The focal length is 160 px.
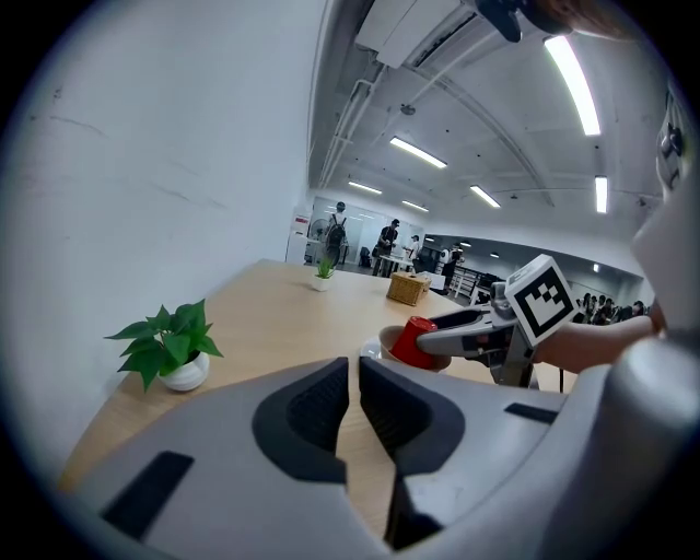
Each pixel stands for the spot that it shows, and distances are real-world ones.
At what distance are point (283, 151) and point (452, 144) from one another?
11.932 feet

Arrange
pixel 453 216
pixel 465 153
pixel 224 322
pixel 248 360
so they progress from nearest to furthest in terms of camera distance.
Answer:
1. pixel 248 360
2. pixel 224 322
3. pixel 465 153
4. pixel 453 216

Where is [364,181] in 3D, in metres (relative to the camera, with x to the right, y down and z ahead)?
(0.348, -3.203, 4.999)

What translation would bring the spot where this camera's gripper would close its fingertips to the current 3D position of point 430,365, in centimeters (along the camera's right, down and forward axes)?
(9.7, 6.8, 9.0)

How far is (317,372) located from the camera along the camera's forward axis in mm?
83

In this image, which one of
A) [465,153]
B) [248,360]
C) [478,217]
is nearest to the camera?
[248,360]

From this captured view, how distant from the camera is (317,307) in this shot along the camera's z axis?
16.37 inches

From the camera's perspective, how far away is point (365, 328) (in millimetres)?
369

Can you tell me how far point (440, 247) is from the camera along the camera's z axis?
200.53 inches

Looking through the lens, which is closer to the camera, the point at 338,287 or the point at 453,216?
the point at 338,287

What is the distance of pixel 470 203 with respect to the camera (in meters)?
4.531

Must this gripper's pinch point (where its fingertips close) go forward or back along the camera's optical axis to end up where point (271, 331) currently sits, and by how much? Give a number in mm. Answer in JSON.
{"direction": "forward", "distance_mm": 163}

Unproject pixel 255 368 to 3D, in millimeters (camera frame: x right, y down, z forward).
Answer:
(-132, 121, 185)

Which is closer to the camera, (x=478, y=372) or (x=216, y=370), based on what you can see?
(x=216, y=370)

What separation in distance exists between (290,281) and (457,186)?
220.61 inches

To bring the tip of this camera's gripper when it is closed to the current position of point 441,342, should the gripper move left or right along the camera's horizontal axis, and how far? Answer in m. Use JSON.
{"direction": "right", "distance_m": 0.097}

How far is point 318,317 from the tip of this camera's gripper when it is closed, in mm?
277

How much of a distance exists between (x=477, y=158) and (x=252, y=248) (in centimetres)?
454.6

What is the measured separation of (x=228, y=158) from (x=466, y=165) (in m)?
4.792

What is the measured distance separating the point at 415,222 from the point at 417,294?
17.677 feet

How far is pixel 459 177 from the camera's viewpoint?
3681 millimetres

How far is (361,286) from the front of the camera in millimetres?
739

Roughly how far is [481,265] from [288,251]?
5.407 meters

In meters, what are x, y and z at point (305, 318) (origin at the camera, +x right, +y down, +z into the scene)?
(-0.106, 0.090, 0.348)

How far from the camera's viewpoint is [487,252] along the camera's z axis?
4.299m

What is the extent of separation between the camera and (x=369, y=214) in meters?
5.198

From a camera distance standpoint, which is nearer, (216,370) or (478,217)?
(216,370)
